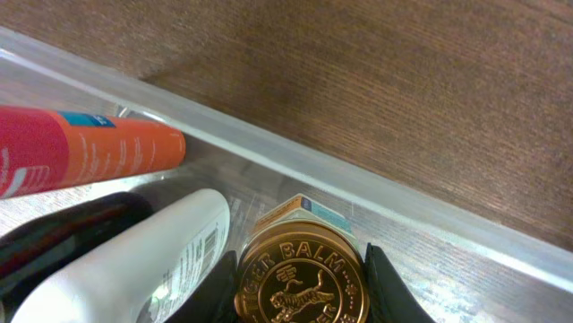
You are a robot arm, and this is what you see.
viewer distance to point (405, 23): 144mm.
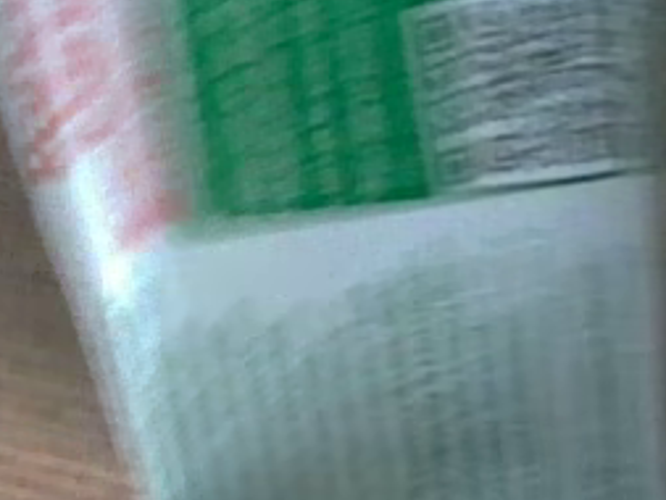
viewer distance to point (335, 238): 63mm.
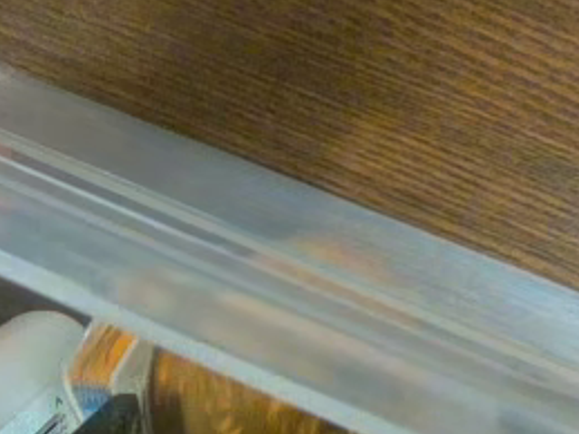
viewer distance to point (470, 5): 137mm.
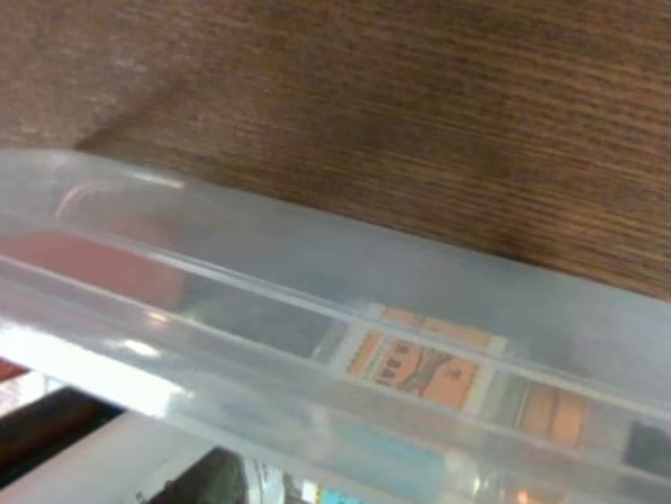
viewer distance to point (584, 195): 128mm.
